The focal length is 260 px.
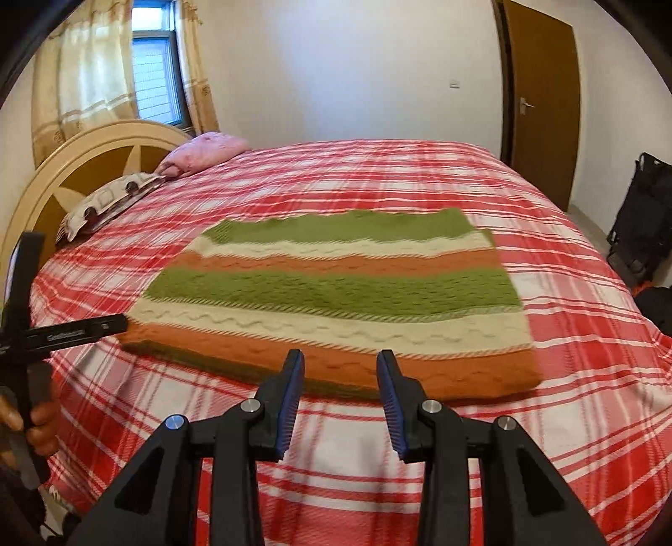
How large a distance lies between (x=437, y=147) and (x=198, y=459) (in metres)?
1.097

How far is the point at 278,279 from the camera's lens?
0.872ft

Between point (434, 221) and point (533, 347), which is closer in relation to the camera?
point (533, 347)

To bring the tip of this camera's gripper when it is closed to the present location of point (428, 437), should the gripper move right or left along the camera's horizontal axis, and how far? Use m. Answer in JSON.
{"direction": "right", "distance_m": 0.026}

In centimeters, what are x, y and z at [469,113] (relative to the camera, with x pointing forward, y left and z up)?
(153.2, -106.1, 141.2)

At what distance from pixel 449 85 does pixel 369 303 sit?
219.0 cm

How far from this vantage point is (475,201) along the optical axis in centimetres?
40.7

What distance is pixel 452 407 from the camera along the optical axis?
0.485 feet

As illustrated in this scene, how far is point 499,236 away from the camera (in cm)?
30.7

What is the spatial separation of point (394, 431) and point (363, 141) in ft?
4.224

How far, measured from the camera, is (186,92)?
121.6 cm

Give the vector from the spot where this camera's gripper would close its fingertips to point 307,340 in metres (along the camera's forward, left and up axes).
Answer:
(0.072, 0.026, -0.005)

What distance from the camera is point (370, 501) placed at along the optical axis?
0.355 feet

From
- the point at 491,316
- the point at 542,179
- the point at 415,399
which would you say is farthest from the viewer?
the point at 542,179

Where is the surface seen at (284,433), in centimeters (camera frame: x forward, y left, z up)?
(7.2, 1.7, -4.6)

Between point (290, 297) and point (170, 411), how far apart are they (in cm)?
15.2

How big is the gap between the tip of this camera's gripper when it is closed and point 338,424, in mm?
56

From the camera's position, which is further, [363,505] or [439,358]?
[439,358]

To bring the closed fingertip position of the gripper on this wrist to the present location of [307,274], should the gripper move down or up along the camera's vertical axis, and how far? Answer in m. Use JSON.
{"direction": "up", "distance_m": 0.051}

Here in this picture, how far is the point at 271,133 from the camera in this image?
78.54 inches

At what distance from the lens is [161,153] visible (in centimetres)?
120.2

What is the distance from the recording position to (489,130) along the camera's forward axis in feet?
5.126

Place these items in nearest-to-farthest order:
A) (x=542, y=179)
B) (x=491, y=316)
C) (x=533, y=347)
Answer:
(x=533, y=347) → (x=491, y=316) → (x=542, y=179)

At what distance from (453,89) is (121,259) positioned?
230.1cm

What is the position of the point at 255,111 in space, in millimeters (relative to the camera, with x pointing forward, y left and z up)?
(1863, 763, 1613)

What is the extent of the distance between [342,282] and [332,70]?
2.204m

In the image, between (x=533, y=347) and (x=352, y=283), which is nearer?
(x=533, y=347)
